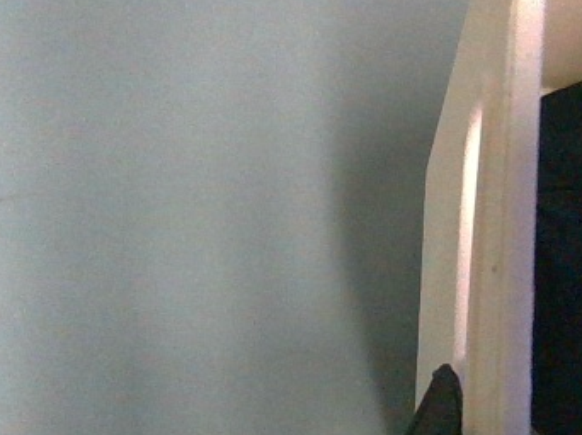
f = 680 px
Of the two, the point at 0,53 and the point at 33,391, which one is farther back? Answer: the point at 0,53
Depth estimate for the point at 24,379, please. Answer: 36.8 cm
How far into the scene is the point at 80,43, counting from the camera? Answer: 41.9 cm
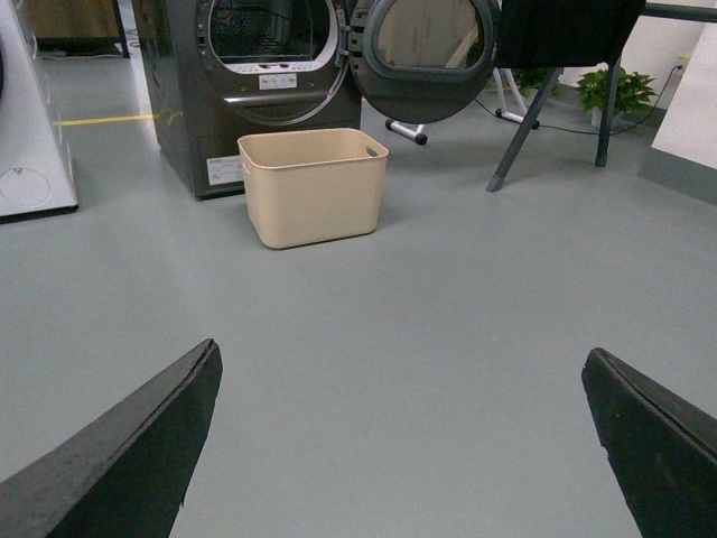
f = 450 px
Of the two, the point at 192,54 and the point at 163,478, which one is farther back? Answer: the point at 192,54
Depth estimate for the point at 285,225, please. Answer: 116.3 cm
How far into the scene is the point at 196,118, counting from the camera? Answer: 122.4 cm
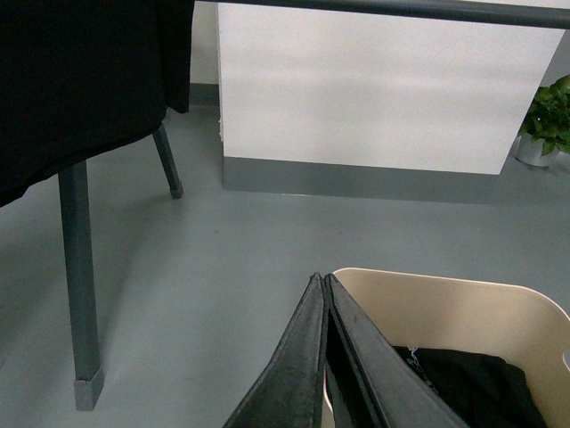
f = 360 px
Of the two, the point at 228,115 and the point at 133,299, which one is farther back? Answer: the point at 228,115
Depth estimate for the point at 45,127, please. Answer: 37.4 cm
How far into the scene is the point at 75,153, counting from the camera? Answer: 41.5 cm
